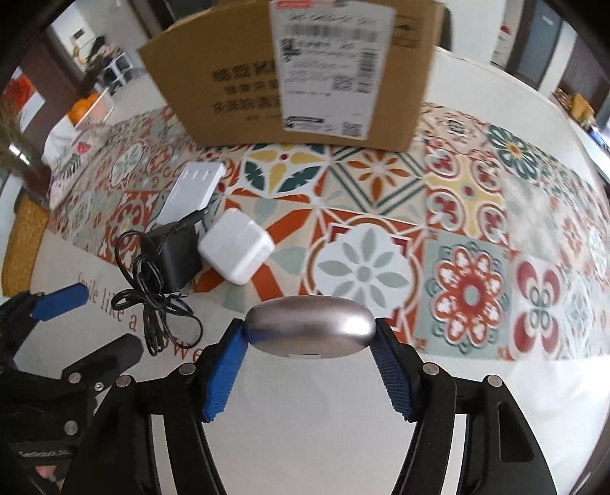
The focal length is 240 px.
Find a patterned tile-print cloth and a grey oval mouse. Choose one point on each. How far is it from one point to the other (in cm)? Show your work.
Patterned tile-print cloth: at (469, 239), depth ≈ 16.9 cm
Grey oval mouse: at (293, 325), depth ≈ 10.0 cm
Gap across the image ≈ 15.3 cm
Depth gap = 16.9 - 10.0 = 6.9 cm
Distance = √(gap across the image² + depth gap²) = √(15.3² + 6.9²) = 16.8 cm
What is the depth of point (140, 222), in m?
0.222
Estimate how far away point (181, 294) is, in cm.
18.8
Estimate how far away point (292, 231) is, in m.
0.191
